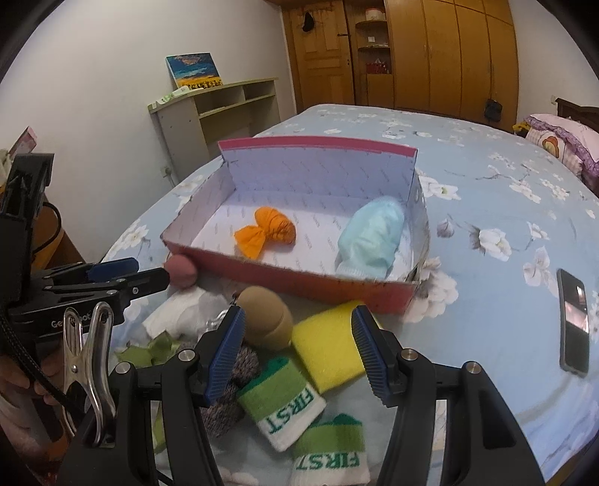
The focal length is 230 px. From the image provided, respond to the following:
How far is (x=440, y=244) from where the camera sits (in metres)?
0.228

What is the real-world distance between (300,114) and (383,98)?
1979 mm

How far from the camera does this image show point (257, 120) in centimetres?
199.4

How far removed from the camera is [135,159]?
1.101 meters

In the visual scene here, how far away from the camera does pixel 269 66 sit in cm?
215.1

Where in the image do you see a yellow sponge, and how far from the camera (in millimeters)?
[330, 348], 159 millimeters

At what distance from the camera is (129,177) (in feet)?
3.612

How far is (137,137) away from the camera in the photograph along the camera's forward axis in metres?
1.063

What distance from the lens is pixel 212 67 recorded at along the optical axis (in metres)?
1.364

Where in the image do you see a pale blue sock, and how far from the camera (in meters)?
(371, 236), 0.217 meters

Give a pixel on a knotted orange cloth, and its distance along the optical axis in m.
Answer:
(268, 232), 0.253 m

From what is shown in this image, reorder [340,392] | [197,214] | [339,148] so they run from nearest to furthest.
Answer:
1. [340,392]
2. [339,148]
3. [197,214]

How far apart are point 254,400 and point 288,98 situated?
138.50 inches

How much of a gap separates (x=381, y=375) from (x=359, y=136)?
640 millimetres

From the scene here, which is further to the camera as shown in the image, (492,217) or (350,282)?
(492,217)

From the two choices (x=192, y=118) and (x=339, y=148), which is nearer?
(x=339, y=148)

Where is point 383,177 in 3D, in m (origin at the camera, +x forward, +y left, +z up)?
(0.265, -0.104, 0.093)

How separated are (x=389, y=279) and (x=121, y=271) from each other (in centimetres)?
26.7

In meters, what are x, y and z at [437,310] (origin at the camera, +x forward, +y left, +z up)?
(0.181, -0.127, -0.055)

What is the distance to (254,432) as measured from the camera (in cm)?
13.5

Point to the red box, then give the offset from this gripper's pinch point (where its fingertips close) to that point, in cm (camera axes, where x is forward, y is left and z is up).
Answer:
(300, 279), offset (5.9, 0.1, 1.4)
